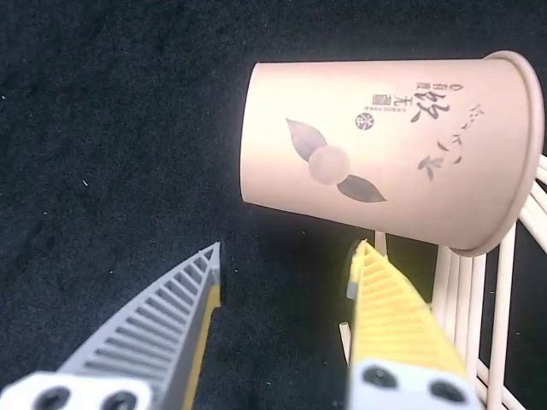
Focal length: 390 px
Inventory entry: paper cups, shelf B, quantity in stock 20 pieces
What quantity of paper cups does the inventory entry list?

20 pieces

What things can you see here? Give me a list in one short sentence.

There is a printed paper cup, several thin pale sticks, a dark cloth and two gripper fingers.

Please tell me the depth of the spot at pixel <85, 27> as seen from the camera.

About 18 centimetres

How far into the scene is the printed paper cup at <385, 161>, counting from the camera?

About 12 centimetres

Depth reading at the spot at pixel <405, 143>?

About 11 centimetres

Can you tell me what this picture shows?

A paper cup printed with leaves and Chinese characters lies on its side on a dark cloth beside some thin pale sticks, with two gripper fingers in the foreground.

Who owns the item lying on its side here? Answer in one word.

Unknown

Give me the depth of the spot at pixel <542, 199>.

About 17 centimetres

